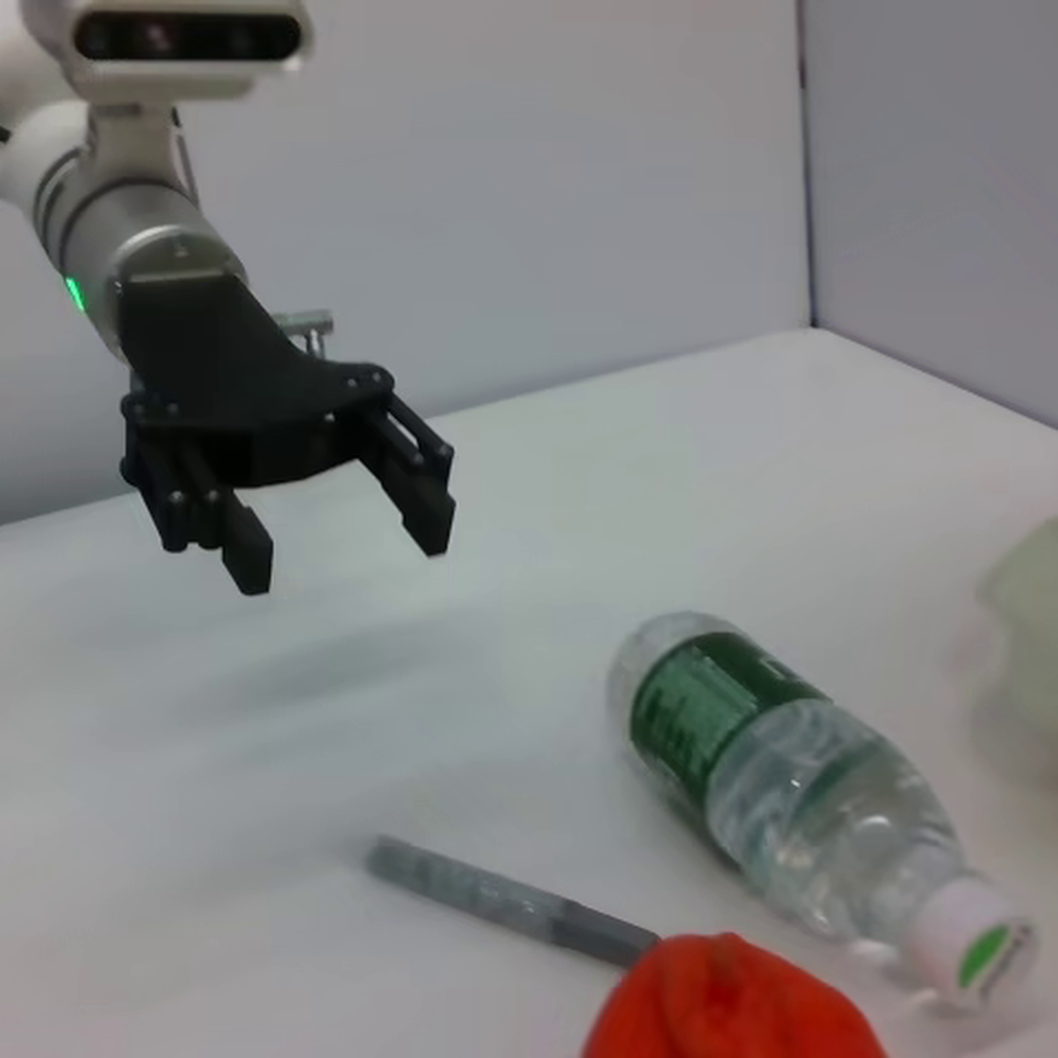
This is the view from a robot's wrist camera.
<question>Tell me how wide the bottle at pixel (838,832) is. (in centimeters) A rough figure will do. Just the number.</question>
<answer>6</answer>
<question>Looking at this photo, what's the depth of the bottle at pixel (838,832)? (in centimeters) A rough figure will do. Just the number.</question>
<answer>40</answer>
